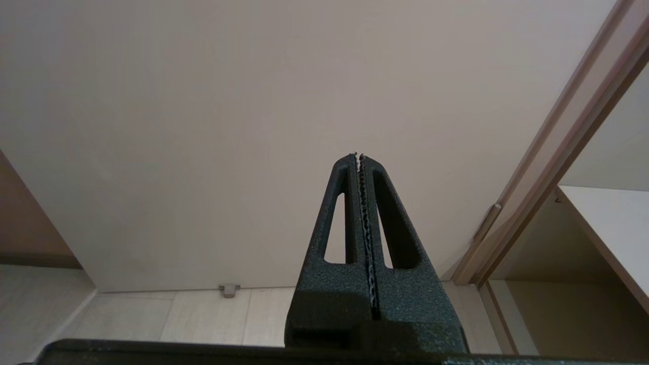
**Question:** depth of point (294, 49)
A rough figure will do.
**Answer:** about 17 inches

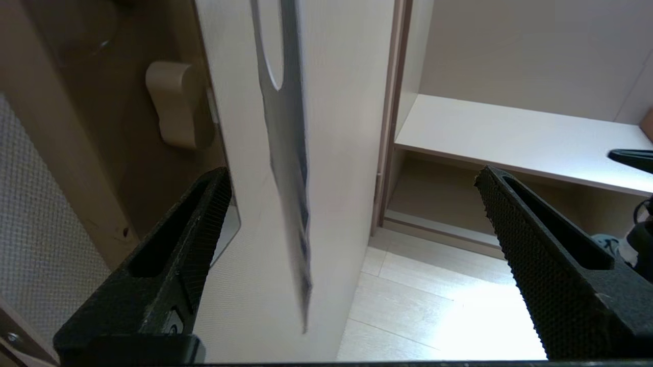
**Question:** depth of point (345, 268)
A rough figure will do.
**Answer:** about 34 inches

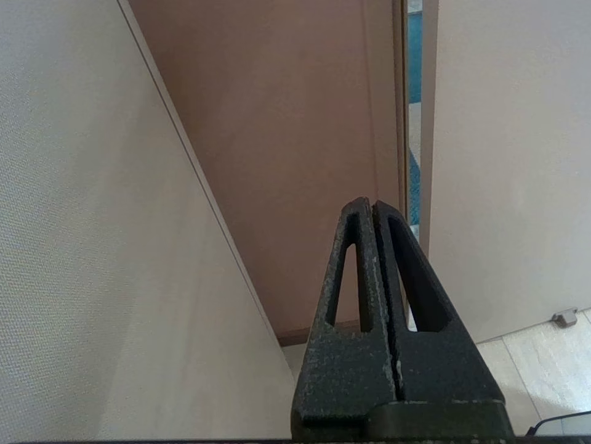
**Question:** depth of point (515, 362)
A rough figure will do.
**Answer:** about 31 inches

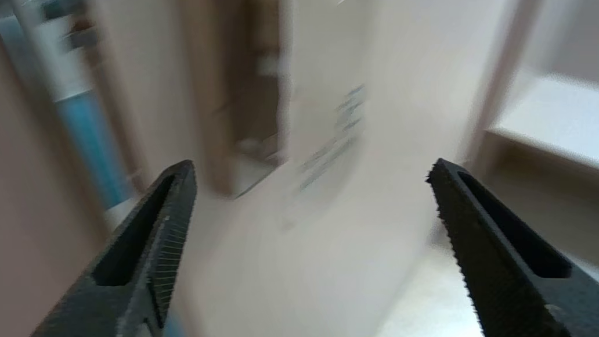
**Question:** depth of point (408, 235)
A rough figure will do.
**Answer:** about 36 inches

